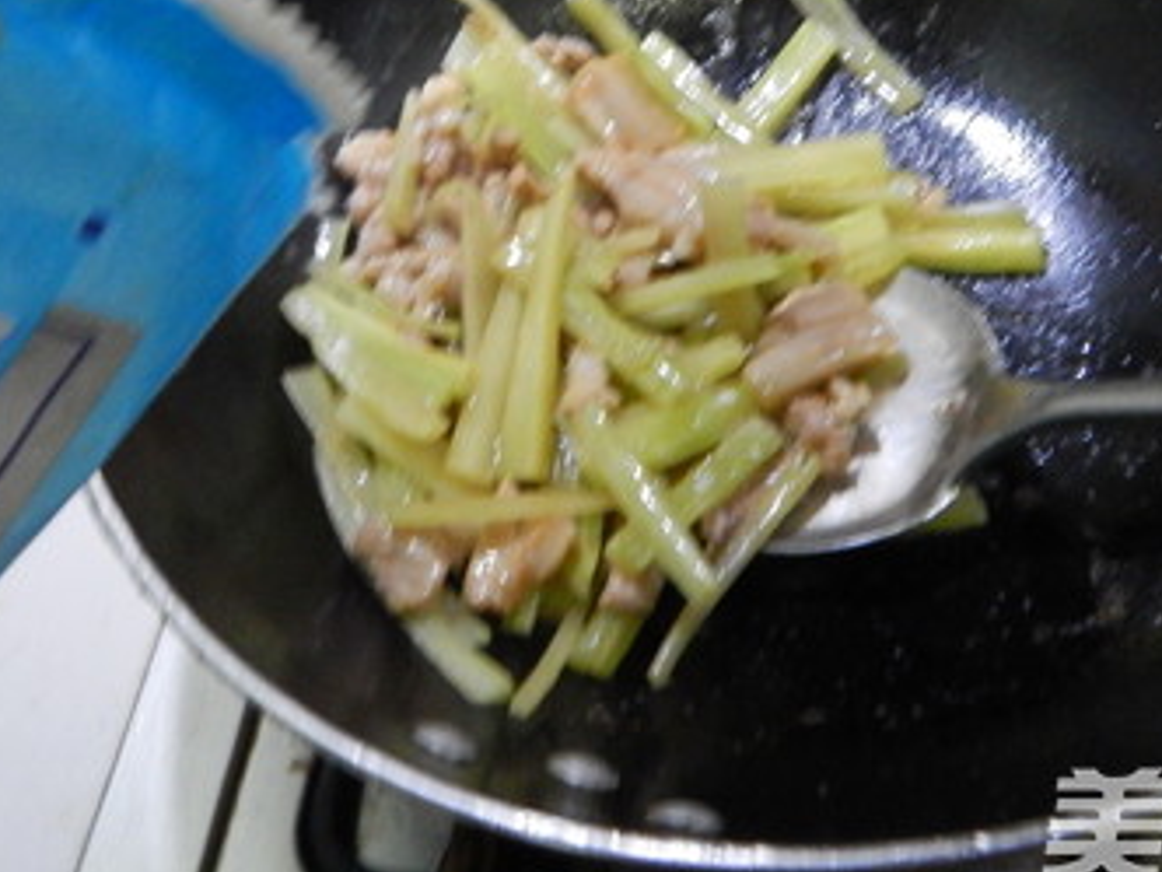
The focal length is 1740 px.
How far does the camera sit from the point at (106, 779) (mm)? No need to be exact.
376 mm
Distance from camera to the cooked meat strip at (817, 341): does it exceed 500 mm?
no
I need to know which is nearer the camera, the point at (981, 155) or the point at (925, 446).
the point at (925, 446)
